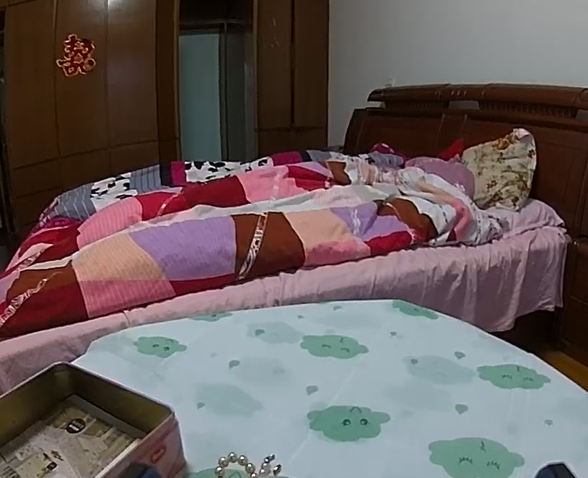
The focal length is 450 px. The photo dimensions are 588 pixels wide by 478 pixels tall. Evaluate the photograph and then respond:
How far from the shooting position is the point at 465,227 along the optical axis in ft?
4.47

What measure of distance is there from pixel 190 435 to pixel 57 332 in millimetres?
693

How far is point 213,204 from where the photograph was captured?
4.431 ft

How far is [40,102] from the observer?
2868 millimetres

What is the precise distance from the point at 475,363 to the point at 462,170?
1521 millimetres

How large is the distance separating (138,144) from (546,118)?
9.190 ft

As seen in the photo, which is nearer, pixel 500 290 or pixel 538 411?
pixel 538 411

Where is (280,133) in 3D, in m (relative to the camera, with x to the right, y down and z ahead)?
(-0.128, -0.904, 3.696)

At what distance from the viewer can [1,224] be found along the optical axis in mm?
4180

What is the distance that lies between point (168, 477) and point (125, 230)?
0.92 m

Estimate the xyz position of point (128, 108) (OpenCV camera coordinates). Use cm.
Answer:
(-128.0, -106.1, 319.0)

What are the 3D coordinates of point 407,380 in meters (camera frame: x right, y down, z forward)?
(0.104, 0.129, 0.383)

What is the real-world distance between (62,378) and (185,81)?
13.433 feet

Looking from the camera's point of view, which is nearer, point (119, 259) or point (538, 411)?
point (538, 411)

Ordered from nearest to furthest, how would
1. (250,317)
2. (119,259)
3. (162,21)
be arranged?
(250,317) → (119,259) → (162,21)

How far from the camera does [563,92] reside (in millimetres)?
1624

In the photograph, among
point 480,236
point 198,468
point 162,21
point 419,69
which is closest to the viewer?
point 198,468

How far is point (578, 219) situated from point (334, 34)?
282.3 centimetres

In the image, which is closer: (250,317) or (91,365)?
(91,365)

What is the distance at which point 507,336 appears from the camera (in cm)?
147.5

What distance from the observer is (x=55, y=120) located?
295.4cm

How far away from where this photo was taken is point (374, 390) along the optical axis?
1.227 ft

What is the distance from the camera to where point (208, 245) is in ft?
3.53
